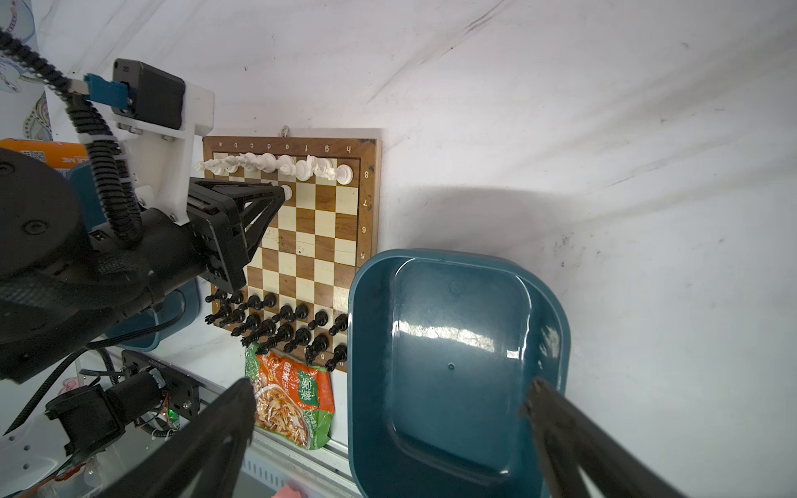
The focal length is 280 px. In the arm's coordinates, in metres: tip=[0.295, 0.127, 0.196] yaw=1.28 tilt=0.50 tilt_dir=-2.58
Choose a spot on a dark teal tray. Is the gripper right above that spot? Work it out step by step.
Dark teal tray: pixel (458, 324)
Going straight down, the gripper lands at: (460, 265)
Offset right in the image ~ 0.000 m
Offset up in the image ~ -0.055 m
Image right, in the arm's axes = (cos(yaw), sin(yaw)) = (cos(1.28), sin(1.28)) = (0.287, 0.958)
Image up, in the arm's axes = (-sin(yaw), cos(yaw)) = (-0.958, 0.287)
Move = offset right * image right + offset up * image up = 0.000 * (0.287, 0.958) + (-0.055) * (-0.958, 0.287) = (0.053, -0.016) m
Goal = tip + move = (0.295, 0.127) + (0.053, -0.016) = (0.348, 0.111) m
Distance to move = sqrt(0.053**2 + (-0.016)**2) = 0.055 m
Lined up (within 0.02 m)? 0.055 >= 0.02, so no
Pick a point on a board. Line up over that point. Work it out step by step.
Board: pixel (319, 239)
Going straight down, the gripper lands at: (460, 265)
Offset right in the image ~ -0.148 m
Offset up in the image ~ 0.016 m
Image right, in the arm's axes = (cos(yaw), sin(yaw)) = (cos(1.28), sin(1.28)) = (0.287, 0.958)
Image up, in the arm's axes = (-sin(yaw), cos(yaw)) = (-0.958, 0.287)
Move = offset right * image right + offset up * image up = -0.148 * (0.287, 0.958) + 0.016 * (-0.958, 0.287) = (-0.058, -0.137) m
Goal = tip + move = (0.295, 0.127) + (-0.058, -0.137) = (0.237, -0.010) m
Distance to move = sqrt((-0.058)**2 + (-0.137)**2) = 0.149 m
Lined up before moving (within 0.02 m)? 0.149 >= 0.02, so no
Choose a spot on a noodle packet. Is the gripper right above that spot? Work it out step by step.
Noodle packet: pixel (292, 386)
Going straight down, the gripper lands at: (460, 265)
Offset right in the image ~ -0.200 m
Offset up in the image ~ -0.162 m
Image right, in the arm's axes = (cos(yaw), sin(yaw)) = (cos(1.28), sin(1.28)) = (0.287, 0.958)
Image up, in the arm's axes = (-sin(yaw), cos(yaw)) = (-0.958, 0.287)
Move = offset right * image right + offset up * image up = -0.200 * (0.287, 0.958) + (-0.162) * (-0.958, 0.287) = (0.098, -0.238) m
Goal = tip + move = (0.295, 0.127) + (0.098, -0.238) = (0.393, -0.111) m
Distance to move = sqrt(0.098**2 + (-0.238)**2) = 0.257 m
Lined up (within 0.02 m)? 0.257 >= 0.02, so no
